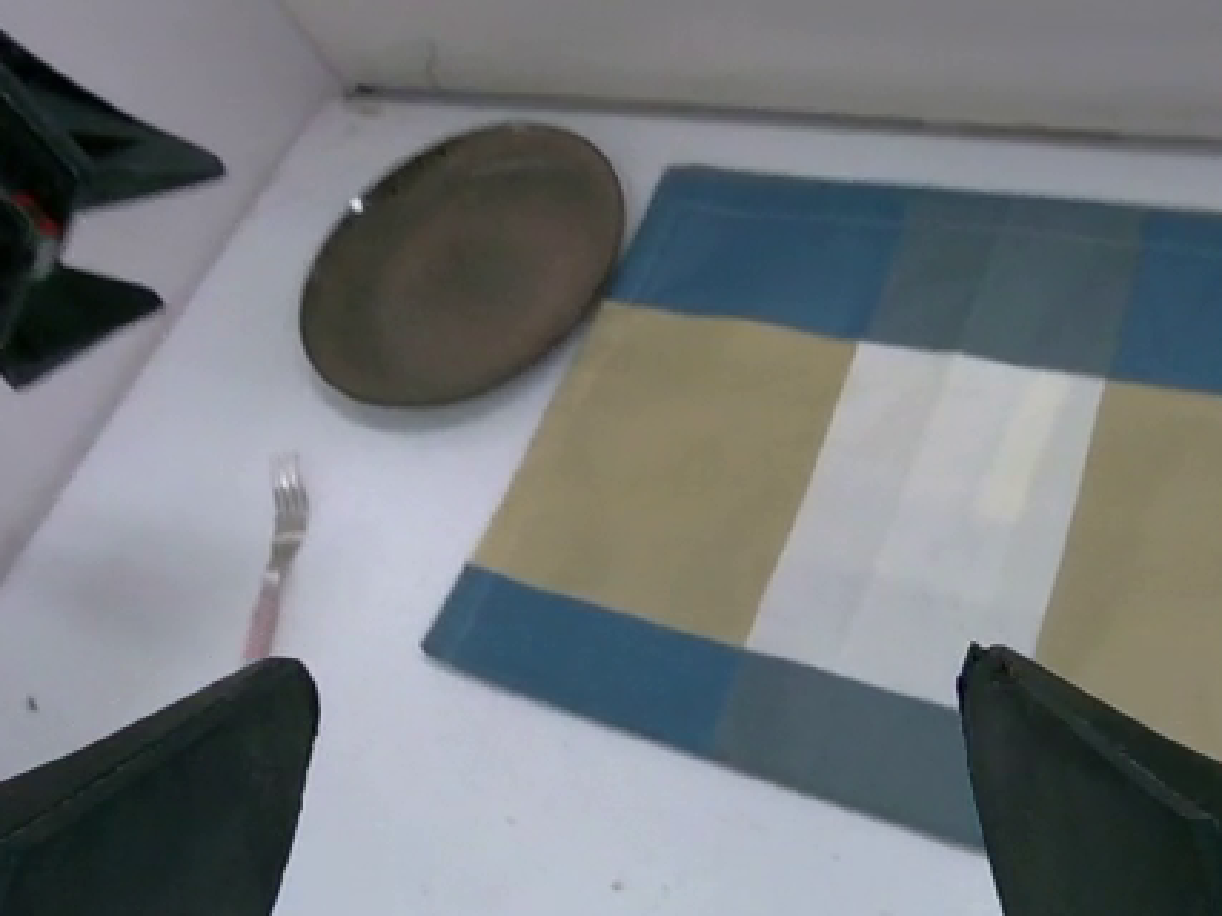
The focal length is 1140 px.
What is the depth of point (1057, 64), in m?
0.651
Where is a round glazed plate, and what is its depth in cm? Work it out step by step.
Pixel: (476, 256)
Opposite edges: (316, 365), (611, 168)
Size in the image = sqrt((611 - 316)^2 + (365 - 168)^2) = 355 px
Physical size: about 23.8 cm
Depth = focal length * physical size / size in the image = 1140 * 23.8 / 355 = 76.4 cm
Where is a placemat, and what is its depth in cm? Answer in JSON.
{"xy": [862, 433], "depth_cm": 61.7}
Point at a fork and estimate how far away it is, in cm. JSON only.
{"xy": [284, 470], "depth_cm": 74.4}
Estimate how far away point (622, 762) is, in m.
0.573
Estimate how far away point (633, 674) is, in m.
0.592
